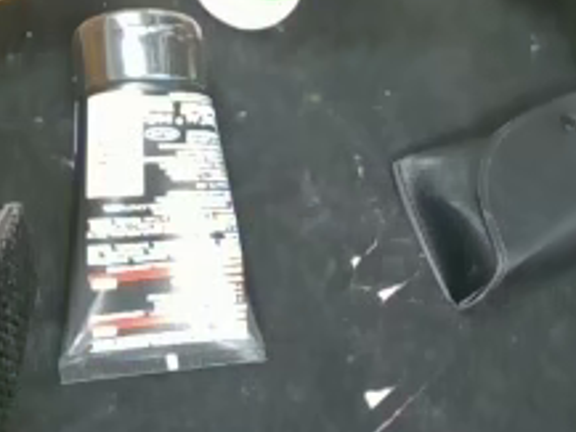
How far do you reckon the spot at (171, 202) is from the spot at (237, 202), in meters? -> 0.048m
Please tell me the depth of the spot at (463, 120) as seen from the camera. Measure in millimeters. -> 408mm
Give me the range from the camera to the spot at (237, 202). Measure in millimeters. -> 346mm
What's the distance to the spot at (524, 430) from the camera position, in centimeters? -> 35.4cm
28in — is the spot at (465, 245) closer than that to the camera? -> yes
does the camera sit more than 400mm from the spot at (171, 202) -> no
